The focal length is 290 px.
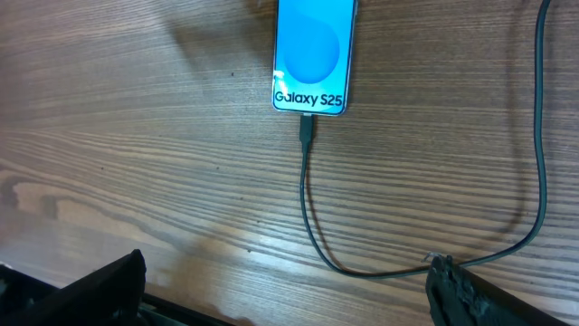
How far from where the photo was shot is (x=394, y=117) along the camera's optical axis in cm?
23.9

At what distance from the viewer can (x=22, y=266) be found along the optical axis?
571 millimetres

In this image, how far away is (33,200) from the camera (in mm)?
502

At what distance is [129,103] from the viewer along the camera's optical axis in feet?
1.180

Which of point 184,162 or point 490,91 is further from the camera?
point 184,162

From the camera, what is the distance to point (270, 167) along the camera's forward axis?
296 millimetres

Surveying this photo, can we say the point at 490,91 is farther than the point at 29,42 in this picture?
No

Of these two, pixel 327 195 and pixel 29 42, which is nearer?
pixel 327 195

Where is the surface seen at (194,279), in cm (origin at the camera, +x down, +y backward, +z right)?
(15.0, -37.6, -11.8)

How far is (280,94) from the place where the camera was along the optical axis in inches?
10.52

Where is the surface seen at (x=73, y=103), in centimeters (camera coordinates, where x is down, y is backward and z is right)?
(-8.2, -40.4, -29.6)

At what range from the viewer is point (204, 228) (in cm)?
35.0

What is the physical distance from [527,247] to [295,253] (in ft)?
0.641

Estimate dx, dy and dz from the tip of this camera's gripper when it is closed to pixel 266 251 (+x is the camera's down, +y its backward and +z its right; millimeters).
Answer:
(62, -225, -22)

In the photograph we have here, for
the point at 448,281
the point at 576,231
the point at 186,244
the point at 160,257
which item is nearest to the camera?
the point at 448,281

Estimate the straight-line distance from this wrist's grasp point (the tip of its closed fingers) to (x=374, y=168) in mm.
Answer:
179

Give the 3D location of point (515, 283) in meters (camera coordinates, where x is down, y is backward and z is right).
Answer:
(0.095, -0.227, 0.179)

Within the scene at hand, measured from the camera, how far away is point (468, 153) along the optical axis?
0.223m

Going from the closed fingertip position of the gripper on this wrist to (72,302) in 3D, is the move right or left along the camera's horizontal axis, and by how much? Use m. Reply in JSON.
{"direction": "left", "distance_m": 0.047}

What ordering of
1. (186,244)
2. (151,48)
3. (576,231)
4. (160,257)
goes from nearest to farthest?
(576,231), (151,48), (186,244), (160,257)

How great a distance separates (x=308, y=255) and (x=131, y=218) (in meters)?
0.258

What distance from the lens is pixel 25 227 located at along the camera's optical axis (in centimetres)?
53.1

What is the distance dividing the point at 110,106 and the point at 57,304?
37.4 centimetres

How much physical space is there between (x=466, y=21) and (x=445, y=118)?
69mm

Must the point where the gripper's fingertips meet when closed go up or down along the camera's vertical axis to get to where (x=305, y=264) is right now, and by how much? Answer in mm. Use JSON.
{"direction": "down", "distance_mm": 71}

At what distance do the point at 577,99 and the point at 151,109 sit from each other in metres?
0.385

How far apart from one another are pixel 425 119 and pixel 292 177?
0.420 ft
